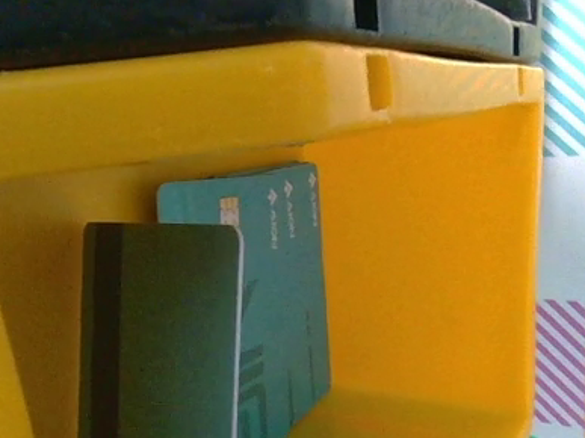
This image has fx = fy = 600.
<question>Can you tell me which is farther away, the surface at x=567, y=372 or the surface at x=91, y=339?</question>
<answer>My answer is the surface at x=567, y=372.</answer>
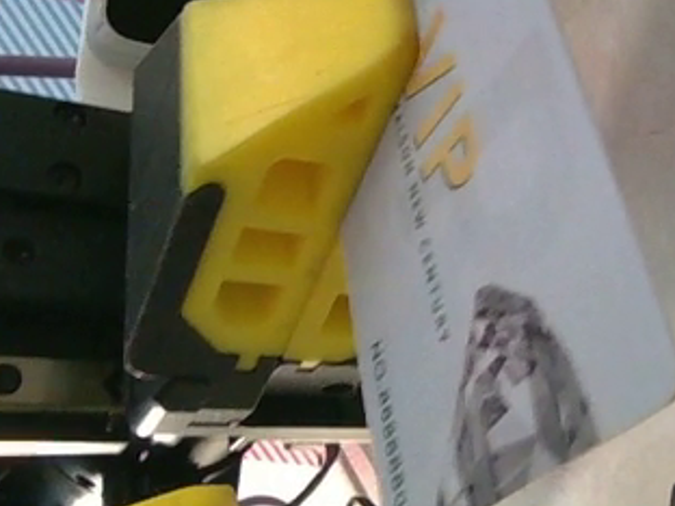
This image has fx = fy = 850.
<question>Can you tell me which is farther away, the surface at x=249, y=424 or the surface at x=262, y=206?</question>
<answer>My answer is the surface at x=249, y=424.</answer>
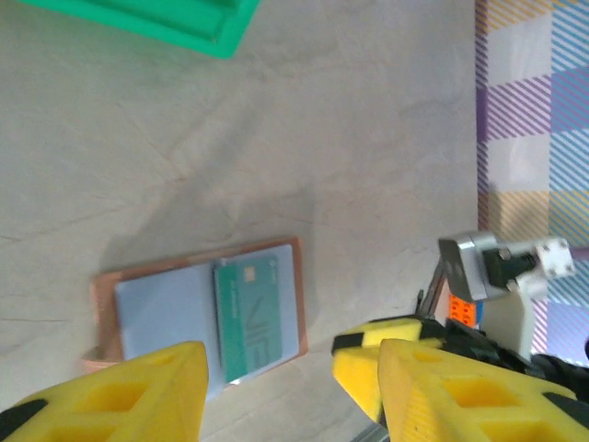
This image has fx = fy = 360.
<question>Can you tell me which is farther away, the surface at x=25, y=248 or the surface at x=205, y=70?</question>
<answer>My answer is the surface at x=205, y=70.</answer>
